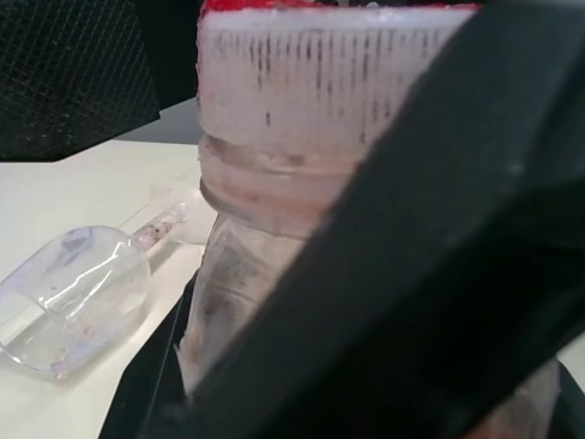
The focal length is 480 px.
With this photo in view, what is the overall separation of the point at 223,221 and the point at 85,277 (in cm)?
26.1

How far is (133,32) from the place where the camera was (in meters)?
0.08

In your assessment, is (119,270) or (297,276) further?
(119,270)

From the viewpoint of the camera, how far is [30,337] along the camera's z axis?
29.2 centimetres

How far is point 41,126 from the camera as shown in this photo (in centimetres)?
7.2

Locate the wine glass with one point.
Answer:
[68, 313]

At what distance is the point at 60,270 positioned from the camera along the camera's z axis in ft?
0.95

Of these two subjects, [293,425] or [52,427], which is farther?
[52,427]

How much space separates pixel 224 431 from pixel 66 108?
0.06 m

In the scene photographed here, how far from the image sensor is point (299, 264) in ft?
0.21

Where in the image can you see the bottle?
(308, 176)

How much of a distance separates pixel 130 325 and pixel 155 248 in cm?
10.0

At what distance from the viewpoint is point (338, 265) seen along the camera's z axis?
5.4cm

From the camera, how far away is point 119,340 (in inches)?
11.34

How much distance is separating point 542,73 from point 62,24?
0.07 meters

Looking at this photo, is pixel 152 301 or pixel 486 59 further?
pixel 152 301

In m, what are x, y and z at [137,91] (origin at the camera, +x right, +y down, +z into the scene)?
(-0.028, -0.023, 0.084)

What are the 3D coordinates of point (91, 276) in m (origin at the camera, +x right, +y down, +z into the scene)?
(-0.126, 0.036, 0.295)

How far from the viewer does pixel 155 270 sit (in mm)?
358
